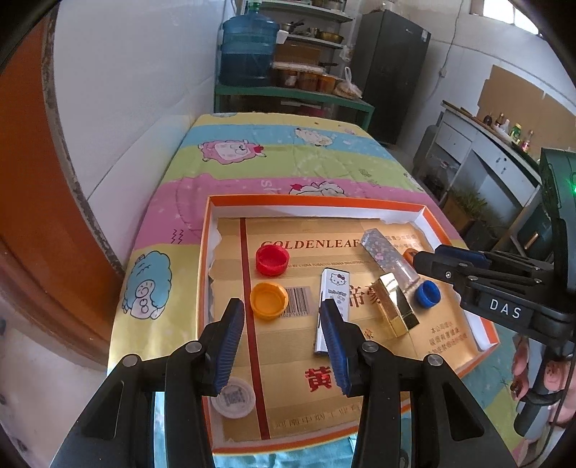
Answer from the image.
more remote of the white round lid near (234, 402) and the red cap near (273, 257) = red cap
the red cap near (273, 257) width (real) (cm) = 3.0
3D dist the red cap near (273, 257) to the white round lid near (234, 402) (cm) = 13.1
